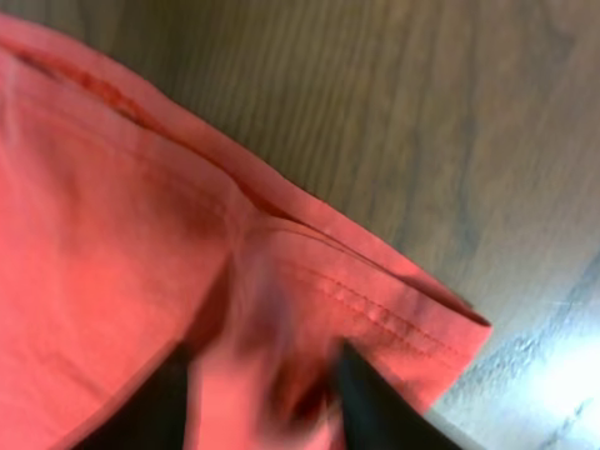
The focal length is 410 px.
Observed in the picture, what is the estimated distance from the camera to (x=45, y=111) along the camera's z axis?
7.42 inches

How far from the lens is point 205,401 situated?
7.07 inches

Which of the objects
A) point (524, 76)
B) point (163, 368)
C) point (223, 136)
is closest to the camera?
point (163, 368)

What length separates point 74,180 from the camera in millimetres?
187

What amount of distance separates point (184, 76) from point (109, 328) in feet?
0.405

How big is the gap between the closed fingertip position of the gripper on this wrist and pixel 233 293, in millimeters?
83

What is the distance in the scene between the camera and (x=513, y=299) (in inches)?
6.07

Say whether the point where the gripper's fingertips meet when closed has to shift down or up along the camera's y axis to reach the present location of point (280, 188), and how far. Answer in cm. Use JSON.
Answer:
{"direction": "up", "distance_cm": 5.0}

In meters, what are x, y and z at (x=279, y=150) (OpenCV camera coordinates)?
(-0.009, -0.031, 0.167)

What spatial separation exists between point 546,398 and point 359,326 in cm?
6.9

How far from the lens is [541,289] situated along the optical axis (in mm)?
152

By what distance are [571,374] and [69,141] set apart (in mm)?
230

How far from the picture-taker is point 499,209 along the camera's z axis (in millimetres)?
153

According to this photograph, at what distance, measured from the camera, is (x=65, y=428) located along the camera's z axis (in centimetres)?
19.7

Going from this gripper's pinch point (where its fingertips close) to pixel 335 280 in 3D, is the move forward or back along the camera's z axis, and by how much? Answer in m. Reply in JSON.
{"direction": "forward", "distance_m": 0.072}

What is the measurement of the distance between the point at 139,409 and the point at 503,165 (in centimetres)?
14.2

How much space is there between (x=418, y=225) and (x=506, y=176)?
0.035 m

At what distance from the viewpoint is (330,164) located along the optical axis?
164 mm

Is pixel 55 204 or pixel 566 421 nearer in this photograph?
pixel 566 421

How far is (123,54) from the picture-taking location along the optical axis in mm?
179

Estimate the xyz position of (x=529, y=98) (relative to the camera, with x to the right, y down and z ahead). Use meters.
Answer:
(0.080, -0.045, 0.150)

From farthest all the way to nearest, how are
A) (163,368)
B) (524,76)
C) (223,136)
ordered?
(223,136)
(524,76)
(163,368)

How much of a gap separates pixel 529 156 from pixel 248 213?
10.6 centimetres

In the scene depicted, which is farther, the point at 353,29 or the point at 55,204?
the point at 55,204

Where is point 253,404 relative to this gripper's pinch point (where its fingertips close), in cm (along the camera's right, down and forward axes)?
(-1.1, 4.3, 8.0)

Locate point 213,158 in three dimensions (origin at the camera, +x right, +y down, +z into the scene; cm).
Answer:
(-3.8, -2.9, 17.3)
